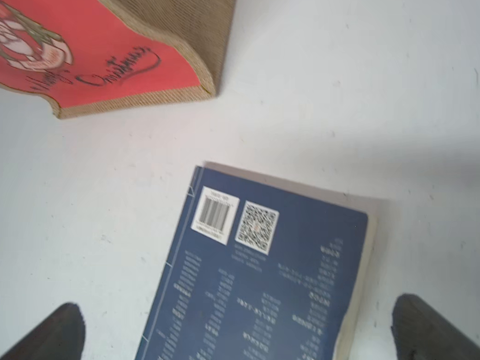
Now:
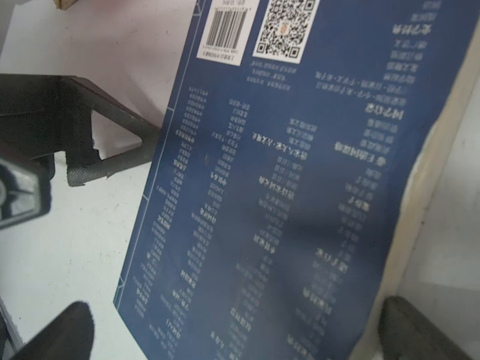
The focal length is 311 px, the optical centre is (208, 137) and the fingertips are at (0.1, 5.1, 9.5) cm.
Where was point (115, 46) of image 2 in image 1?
[113, 171]
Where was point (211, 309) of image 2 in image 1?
out of view
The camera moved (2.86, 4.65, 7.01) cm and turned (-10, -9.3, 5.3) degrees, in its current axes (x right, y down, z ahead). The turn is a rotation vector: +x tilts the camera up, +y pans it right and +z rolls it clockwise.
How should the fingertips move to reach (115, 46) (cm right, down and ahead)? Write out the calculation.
Match in image 1: (113, 171)
Lens distortion: small, but non-square pixels can throw off triangulation
Depth ≈ 22.7 cm
Right of the camera ≈ -6.8 cm
Down from the camera ≈ -6.2 cm
From the fingertips = (right, down, depth) - fingertips = (-6.8, -6.2, 22.7) - (0.1, 5.1, 9.5) = (-6.9, -11.3, 13.2) cm
Between the fingers? no
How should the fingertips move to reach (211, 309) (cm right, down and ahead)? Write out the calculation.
Match in image 1: out of view, so can't triangulate
Depth ≈ 12.8 cm
Right of the camera ≈ 0.1 cm
Down from the camera ≈ 6.6 cm
From the fingertips = (right, down, depth) - fingertips = (0.1, 6.6, 12.8) - (0.1, 5.1, 9.5) = (0.0, 1.5, 3.3) cm
Between the fingers? no
